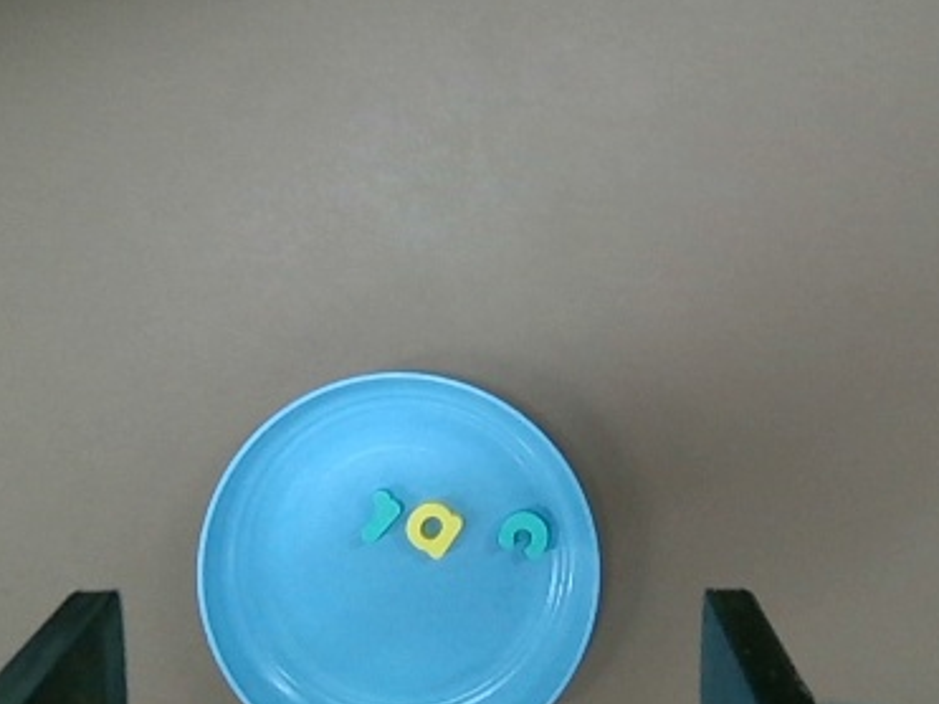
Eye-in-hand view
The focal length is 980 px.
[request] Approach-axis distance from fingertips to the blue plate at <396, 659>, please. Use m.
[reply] Roughly 0.318 meters ahead of the tips.
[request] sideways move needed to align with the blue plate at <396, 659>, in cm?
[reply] Roughly 3.2 centimeters left for the blue plate at <396, 659>.
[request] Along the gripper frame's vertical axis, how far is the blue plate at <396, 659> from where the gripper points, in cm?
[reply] For the arm to point straight at the blue plate at <396, 659>, its up/down shift in the gripper's own frame is 18.0 centimeters down.
